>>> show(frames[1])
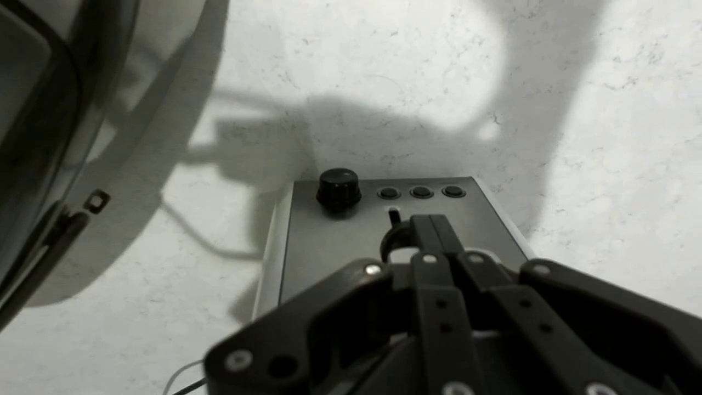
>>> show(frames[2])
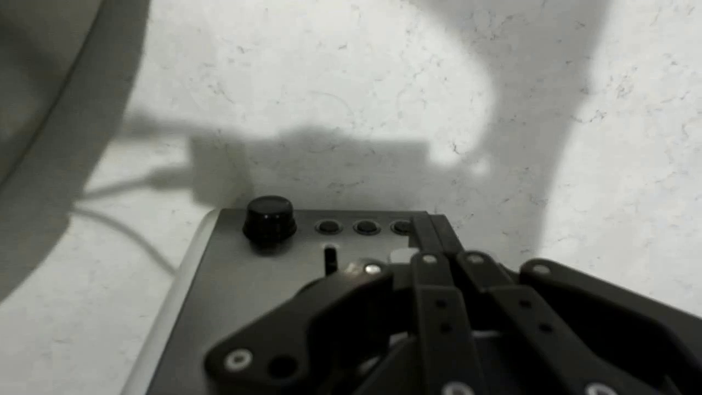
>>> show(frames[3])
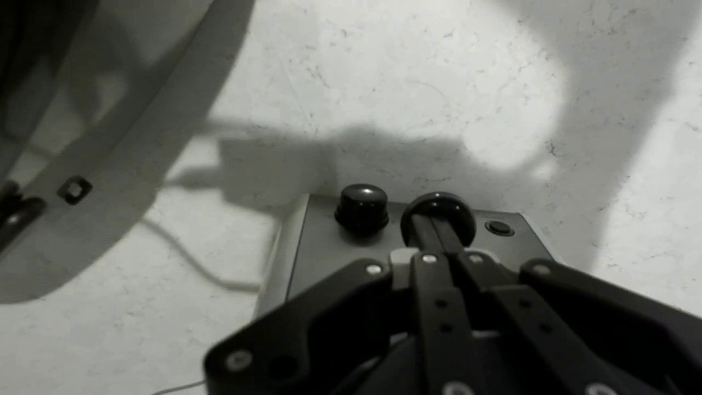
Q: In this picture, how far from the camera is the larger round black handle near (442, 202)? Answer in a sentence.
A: From where the picture was taken, the larger round black handle near (442, 202) is about 17.0 centimeters away.
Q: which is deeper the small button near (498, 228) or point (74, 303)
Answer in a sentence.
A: Of the small button near (498, 228) and point (74, 303), the more remote from the camera is point (74, 303).
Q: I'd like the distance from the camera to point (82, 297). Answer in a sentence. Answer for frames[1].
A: Point (82, 297) sits 35.5 centimeters from the camera.
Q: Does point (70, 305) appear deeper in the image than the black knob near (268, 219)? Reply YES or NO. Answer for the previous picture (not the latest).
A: YES
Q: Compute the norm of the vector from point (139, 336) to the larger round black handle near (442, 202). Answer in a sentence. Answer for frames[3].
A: In the real scene, point (139, 336) and the larger round black handle near (442, 202) are separated by 28.6 centimeters, point to point.
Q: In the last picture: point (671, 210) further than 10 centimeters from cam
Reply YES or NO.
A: YES
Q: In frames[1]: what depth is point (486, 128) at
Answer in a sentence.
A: Measured from the camera, point (486, 128) is 30.0 centimeters away.
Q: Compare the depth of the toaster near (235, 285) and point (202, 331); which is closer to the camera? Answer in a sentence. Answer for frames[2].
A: In the comparison between the toaster near (235, 285) and point (202, 331), the closer to the camera is point (202, 331).
